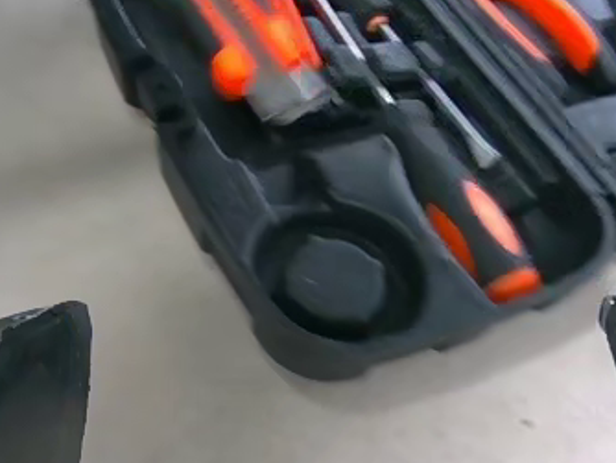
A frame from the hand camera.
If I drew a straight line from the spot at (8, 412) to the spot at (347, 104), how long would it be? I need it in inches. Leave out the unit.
9.3
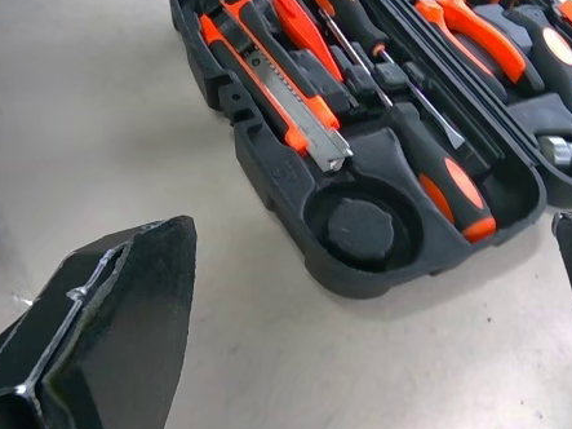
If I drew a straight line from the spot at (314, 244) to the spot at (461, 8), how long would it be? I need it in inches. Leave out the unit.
8.6
